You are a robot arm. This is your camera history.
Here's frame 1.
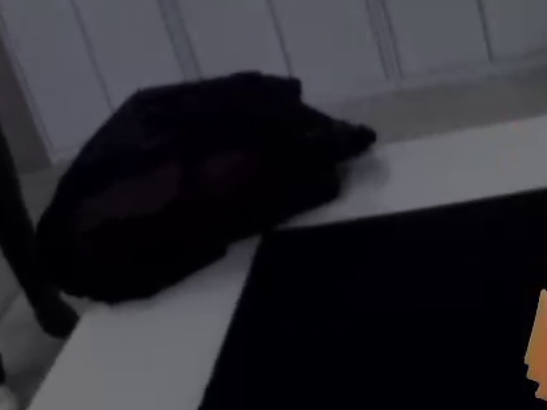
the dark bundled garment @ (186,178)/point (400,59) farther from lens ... point (400,59)
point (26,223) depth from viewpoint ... 2.05 m
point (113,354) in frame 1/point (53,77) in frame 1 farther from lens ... point (53,77) in frame 1
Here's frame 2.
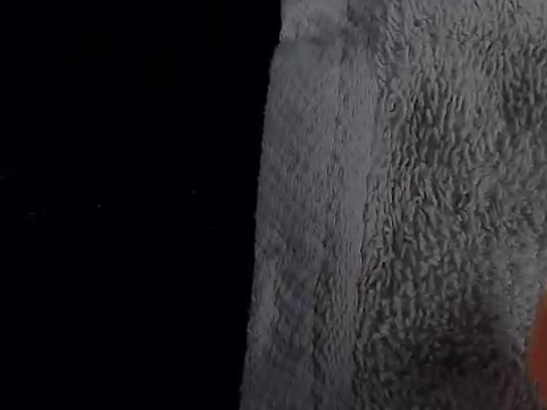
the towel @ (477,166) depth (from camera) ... 0.13 m
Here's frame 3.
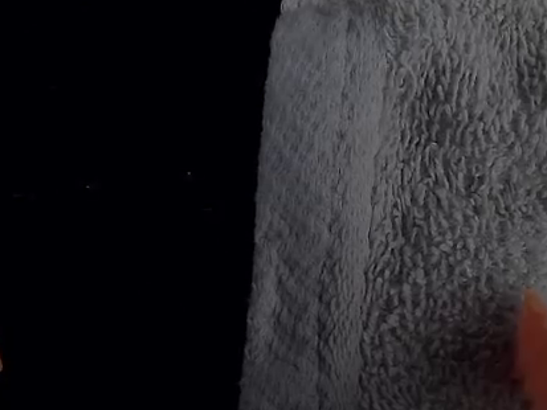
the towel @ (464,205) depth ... 0.12 m
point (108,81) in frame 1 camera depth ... 3.81 m
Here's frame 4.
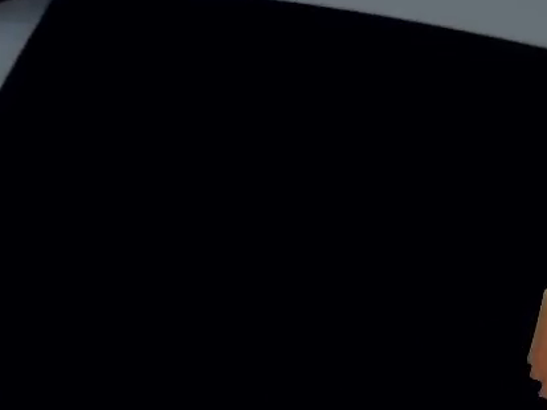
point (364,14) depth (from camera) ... 0.80 m
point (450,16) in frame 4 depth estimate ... 0.86 m
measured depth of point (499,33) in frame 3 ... 0.12 m
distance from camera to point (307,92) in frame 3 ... 0.12 m
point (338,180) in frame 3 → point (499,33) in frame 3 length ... 0.04 m
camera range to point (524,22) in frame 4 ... 0.89 m
